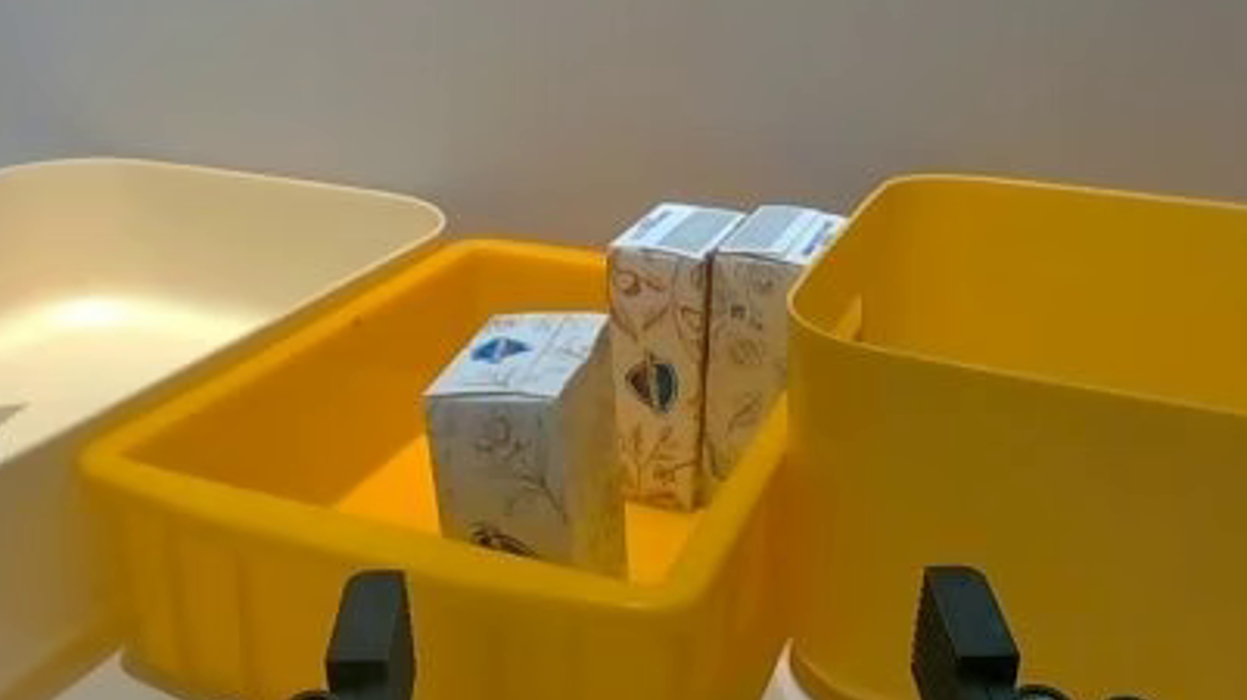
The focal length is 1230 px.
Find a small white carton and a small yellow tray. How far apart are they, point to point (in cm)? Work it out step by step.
Small white carton: pixel (757, 262), depth ~ 41.2 cm
Small yellow tray: pixel (592, 692), depth ~ 29.5 cm
Difference in the image plane ~ 12.6 cm
Depth difference = 41.2 - 29.5 = 11.7 cm
Distance = sqrt(difference in the image plane**2 + depth difference**2) = sqrt(12.6**2 + 11.7**2) = 17.2 cm
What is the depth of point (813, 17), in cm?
47.3
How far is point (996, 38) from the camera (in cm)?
45.0
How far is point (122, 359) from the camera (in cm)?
58.3
